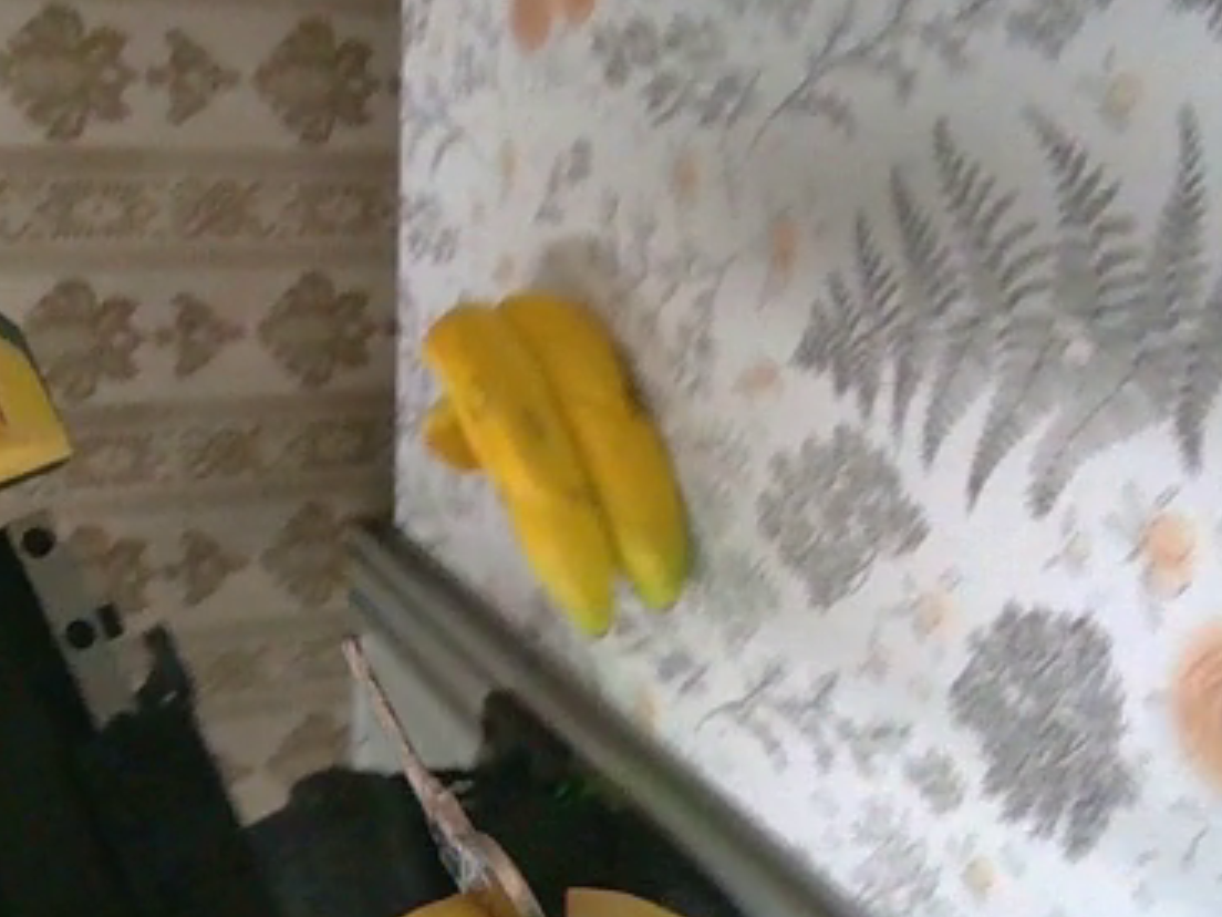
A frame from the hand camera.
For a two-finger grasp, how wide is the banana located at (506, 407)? 3.2 cm wide.
